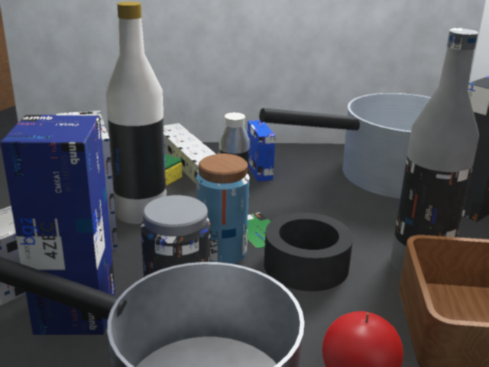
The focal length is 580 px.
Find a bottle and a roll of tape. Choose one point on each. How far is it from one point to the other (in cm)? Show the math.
Bottle: pixel (439, 153), depth ≈ 65.9 cm
Roll of tape: pixel (305, 262), depth ≈ 68.7 cm
Offset in the image plane ≈ 19.6 cm
Depth offset = 68.7 − 65.9 = 2.8 cm
Straight-line distance = √(offset in the image plane² + depth offset²) = √(19.6² + 2.8²) = 19.8 cm
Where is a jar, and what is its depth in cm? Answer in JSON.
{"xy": [225, 205], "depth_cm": 70.2}
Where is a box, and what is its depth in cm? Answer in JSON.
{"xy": [60, 212], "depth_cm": 55.8}
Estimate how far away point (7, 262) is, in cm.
54.1
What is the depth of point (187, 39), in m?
1.265
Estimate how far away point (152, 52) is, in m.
1.274
